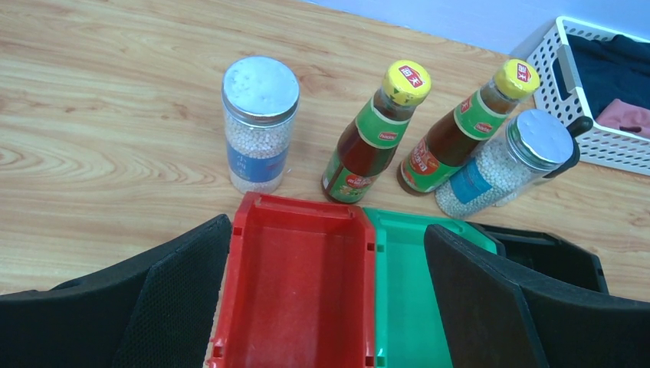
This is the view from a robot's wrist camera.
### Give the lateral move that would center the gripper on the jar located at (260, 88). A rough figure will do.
Looks like 53 mm to the left.

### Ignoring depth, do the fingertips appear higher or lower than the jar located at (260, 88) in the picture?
In the picture, the fingertips appear lower than the jar located at (260, 88).

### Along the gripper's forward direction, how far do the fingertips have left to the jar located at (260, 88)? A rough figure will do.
129 mm or so.

